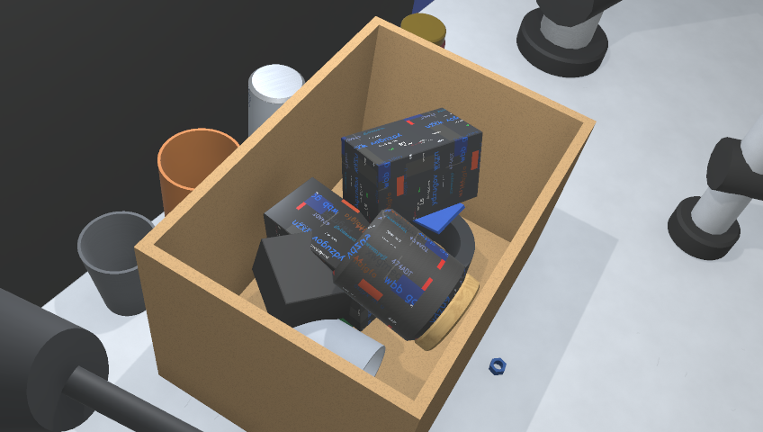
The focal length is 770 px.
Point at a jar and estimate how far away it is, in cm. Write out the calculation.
Pixel: (406, 280)
Edge pixels: (356, 241), (458, 321)
Size in the image = sqrt((458 - 356)^2 + (321 - 241)^2) = 130 px
Actual size: about 10.5 cm
Distance from the camera = focal length * actual size / size in the image = 770 * 10.5 / 130 = 62.2 cm
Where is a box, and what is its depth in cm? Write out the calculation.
Pixel: (412, 166)
Edge pixels: (343, 189), (481, 148)
Size in the image = sqrt((481 - 343)^2 + (189 - 148)^2) = 144 px
Actual size: about 13.9 cm
Distance from the camera = focal length * actual size / size in the image = 770 * 13.9 / 144 = 74.3 cm
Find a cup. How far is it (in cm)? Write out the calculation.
Pixel: (115, 254)
Edge pixels: (108, 307), (118, 211)
Size in the image = sqrt((118 - 108)^2 + (307 - 211)^2) = 97 px
Actual size: about 10.1 cm
Distance from the camera = focal length * actual size / size in the image = 770 * 10.1 / 97 = 80.2 cm
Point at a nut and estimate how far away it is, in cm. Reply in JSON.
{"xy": [499, 364], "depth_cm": 83.5}
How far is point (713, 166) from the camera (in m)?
0.909
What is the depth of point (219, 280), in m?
0.772
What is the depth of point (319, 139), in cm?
83.1
